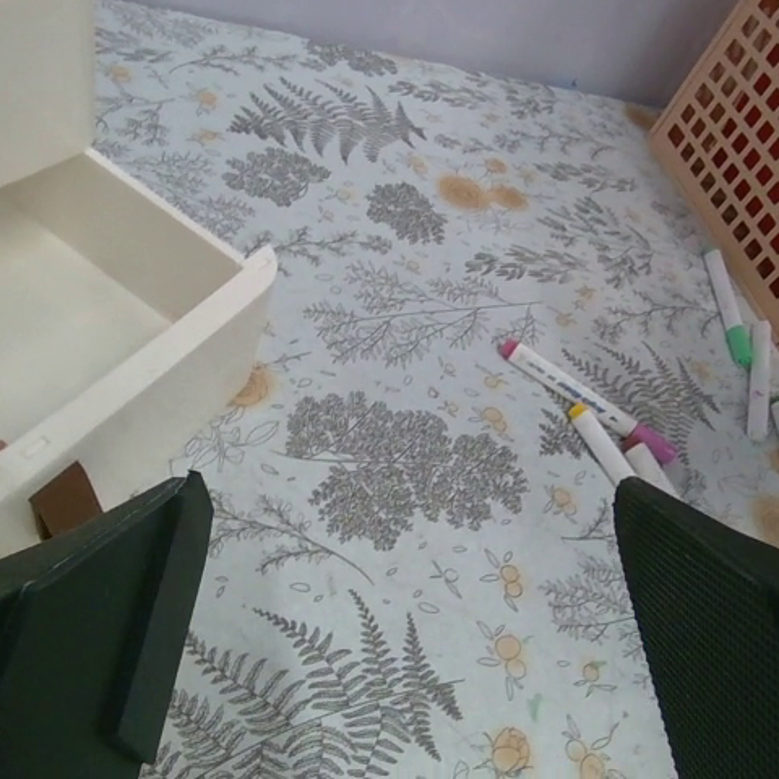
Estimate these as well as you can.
**Question:** What lateral offset do the fingertips have to make up to be aligned with the bottom drawer @ (x=86, y=307)?
a: 160 mm to the left
b: 160 mm to the right
**Answer:** a

**Question:** Would the gripper still be short of the teal marker @ (x=735, y=333) after advancing 100 mm in the direction it points?
a: No
b: Yes
**Answer:** b

**Question:** The teal marker @ (x=735, y=333): left or right of the hand?
a: right
b: left
**Answer:** a

**Question:** Along the tool's pointing axis, how far past the tip is the bottom drawer @ (x=86, y=307)?
a: 353 mm
b: 171 mm
c: 731 mm
d: 82 mm
**Answer:** b

